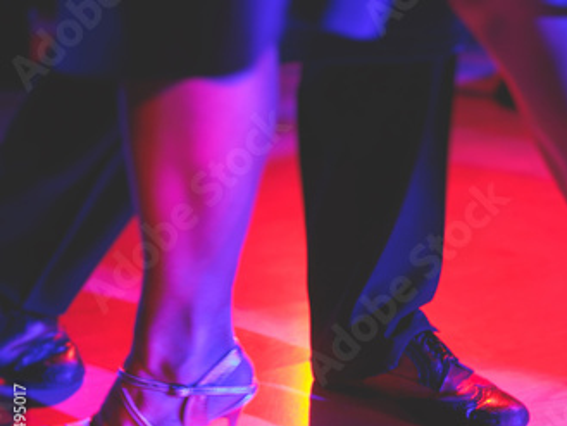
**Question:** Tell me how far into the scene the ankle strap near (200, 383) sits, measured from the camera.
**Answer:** 116.7 cm

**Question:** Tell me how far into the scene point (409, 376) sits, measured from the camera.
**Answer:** 137.4 cm

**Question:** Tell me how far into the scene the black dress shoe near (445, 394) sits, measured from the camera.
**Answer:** 134.4 cm

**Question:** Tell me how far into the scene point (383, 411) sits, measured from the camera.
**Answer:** 137.7 cm

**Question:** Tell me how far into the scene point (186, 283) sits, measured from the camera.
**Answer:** 110.6 cm

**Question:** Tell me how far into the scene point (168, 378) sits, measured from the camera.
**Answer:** 115.7 cm

